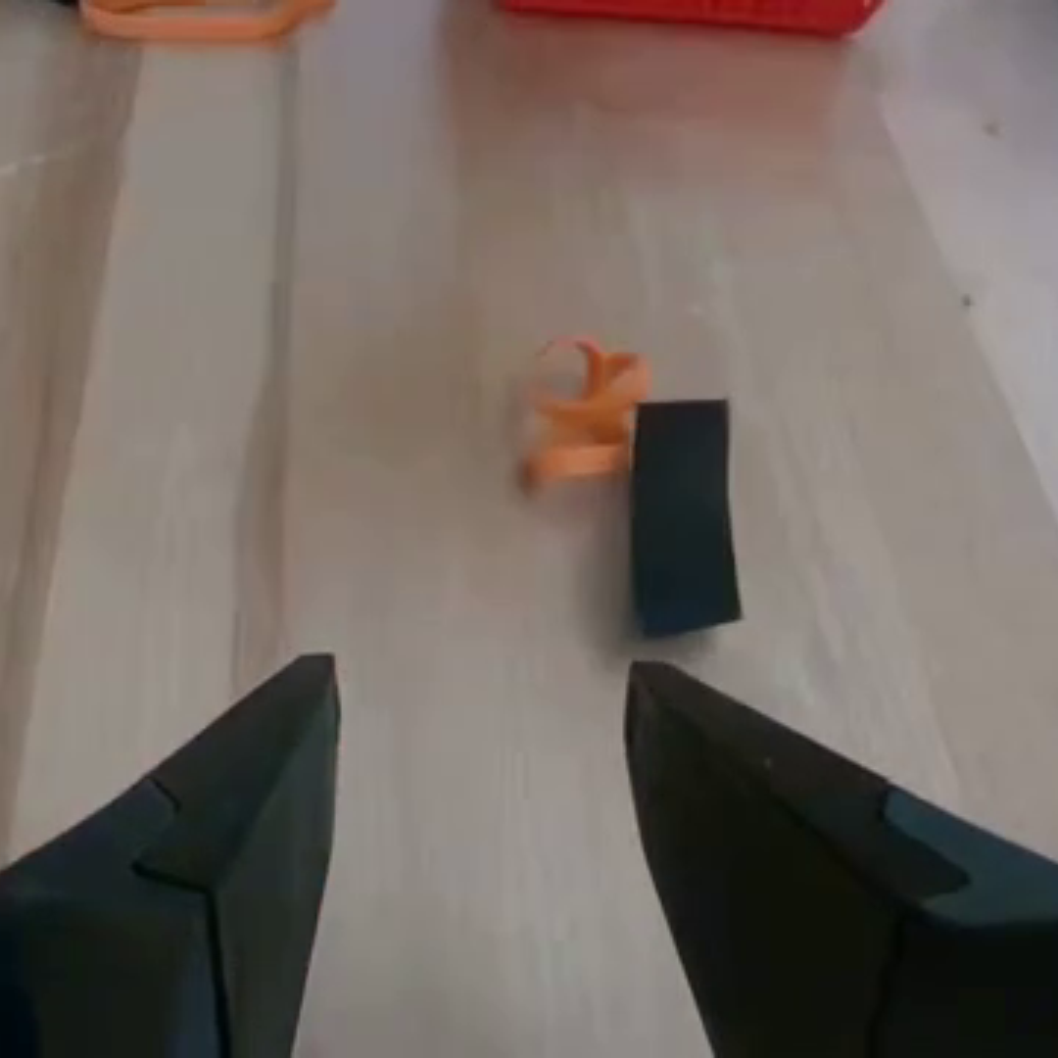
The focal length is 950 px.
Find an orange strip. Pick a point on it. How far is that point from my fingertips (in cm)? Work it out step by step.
Where the fingertips would meet: pixel (491, 696), depth ≈ 10.9 cm
Orange strip: pixel (586, 439), depth ≈ 22.1 cm
Ahead = object depth - fingertip depth = 22.1 - 10.9 = 11.2 cm
Right of the fingertips ≈ 3.3 cm
Down from the fingertips ≈ -4.1 cm
Total distance = √(ahead² + right² + down²) = √(11.2² + 3.3² + (-4.1)²) = 12.4 cm
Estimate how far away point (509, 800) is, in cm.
18.3
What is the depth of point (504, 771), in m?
0.19
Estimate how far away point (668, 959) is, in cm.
17.2
